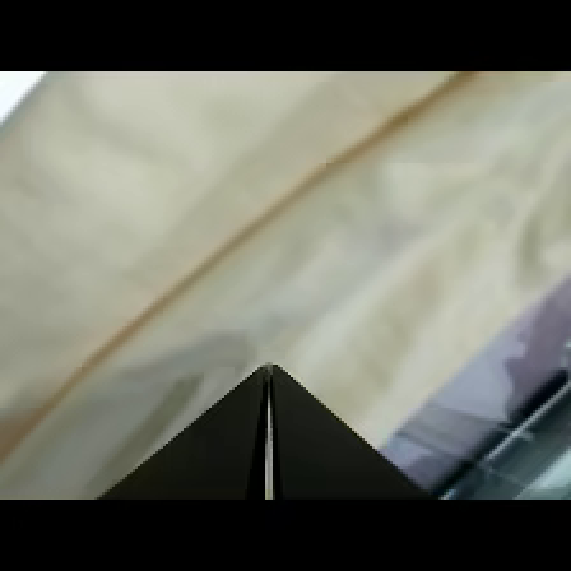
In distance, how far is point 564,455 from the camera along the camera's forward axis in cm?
35.1

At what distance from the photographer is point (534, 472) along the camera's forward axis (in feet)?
1.156
